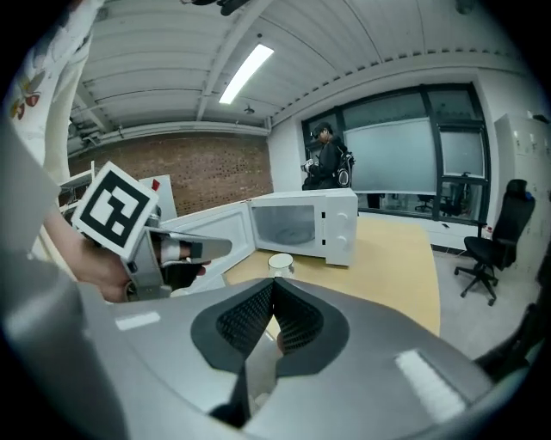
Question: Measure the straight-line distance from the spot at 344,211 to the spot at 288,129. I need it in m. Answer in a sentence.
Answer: Taking depth into account, the spot at 344,211 and the spot at 288,129 are 3.26 m apart.

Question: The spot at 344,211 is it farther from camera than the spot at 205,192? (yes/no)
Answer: No.

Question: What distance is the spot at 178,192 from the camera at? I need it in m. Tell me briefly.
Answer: The camera depth at the spot at 178,192 is 2.37 m.

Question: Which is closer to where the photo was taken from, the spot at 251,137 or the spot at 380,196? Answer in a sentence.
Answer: When the spot at 251,137 and the spot at 380,196 are compared by distance to the camera, the closer is the spot at 380,196.

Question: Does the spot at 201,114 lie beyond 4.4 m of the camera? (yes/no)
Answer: No.

